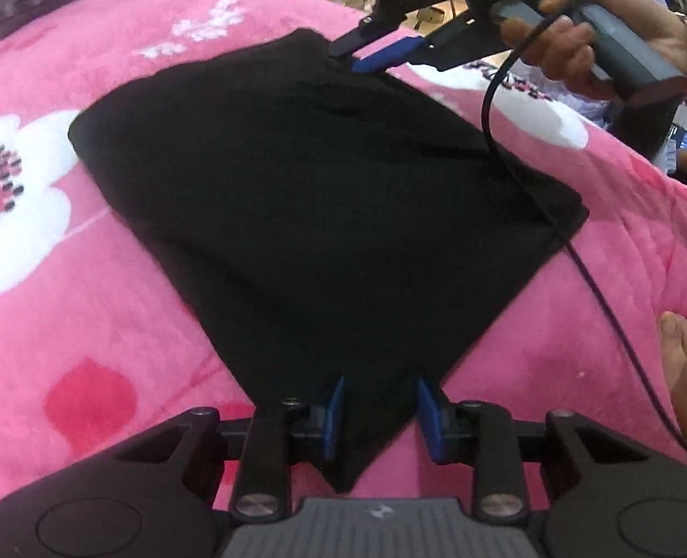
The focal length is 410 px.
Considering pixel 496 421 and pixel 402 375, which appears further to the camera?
pixel 402 375

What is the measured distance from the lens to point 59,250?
0.649ft

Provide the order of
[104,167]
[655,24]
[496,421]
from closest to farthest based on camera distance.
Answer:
[496,421], [655,24], [104,167]

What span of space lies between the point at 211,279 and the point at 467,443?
0.451ft

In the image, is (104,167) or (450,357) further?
(104,167)

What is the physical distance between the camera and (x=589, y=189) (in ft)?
0.882

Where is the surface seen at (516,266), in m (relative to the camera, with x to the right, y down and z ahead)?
(0.093, -0.007, 0.210)

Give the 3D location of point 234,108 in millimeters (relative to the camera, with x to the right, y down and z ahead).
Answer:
(-75, -113, 255)

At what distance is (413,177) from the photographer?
0.776ft

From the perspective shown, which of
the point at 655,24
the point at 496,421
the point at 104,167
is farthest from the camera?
the point at 104,167

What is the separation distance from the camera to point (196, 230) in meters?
0.201

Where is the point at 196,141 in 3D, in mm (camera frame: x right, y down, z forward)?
(-91, -85, 235)

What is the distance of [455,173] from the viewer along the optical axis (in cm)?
24.3

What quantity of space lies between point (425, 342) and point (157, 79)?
0.863ft

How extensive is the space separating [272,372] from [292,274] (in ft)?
0.157

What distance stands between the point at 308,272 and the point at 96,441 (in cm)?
12.5

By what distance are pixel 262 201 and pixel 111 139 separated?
12.4cm

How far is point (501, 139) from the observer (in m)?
0.286

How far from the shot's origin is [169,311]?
18.5cm

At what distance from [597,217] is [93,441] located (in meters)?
0.326

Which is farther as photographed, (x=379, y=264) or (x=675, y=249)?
(x=675, y=249)

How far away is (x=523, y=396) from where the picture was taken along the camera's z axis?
0.577 ft

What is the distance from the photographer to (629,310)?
211 millimetres
